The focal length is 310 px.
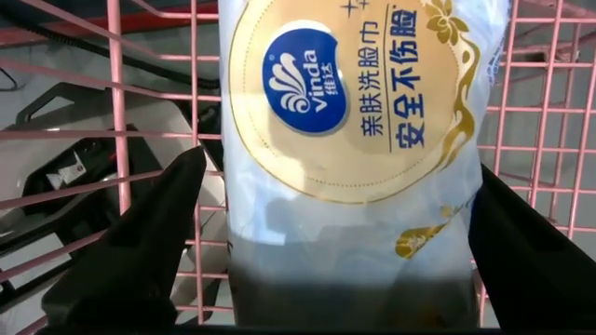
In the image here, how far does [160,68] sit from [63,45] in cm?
31.4

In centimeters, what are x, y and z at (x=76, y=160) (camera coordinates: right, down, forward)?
(-49.0, -2.6, 68.4)

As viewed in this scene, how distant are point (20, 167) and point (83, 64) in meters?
0.342

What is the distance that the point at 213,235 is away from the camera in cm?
66.9

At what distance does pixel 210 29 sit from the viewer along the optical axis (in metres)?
0.787

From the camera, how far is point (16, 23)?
0.766m

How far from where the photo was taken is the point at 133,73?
81.3 cm

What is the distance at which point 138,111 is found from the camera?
0.613m

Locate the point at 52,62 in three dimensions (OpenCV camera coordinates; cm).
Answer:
(-68.7, -31.1, 86.1)

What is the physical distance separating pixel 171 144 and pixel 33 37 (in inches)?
23.95

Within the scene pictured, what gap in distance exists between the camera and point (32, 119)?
2.177 feet

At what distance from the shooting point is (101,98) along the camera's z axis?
63.6 centimetres

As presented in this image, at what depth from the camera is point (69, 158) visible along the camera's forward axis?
68.6cm

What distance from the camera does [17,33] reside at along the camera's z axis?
825 mm

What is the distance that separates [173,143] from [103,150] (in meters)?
0.185

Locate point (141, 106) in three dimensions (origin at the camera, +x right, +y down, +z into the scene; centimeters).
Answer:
(-30.8, -13.1, 61.0)
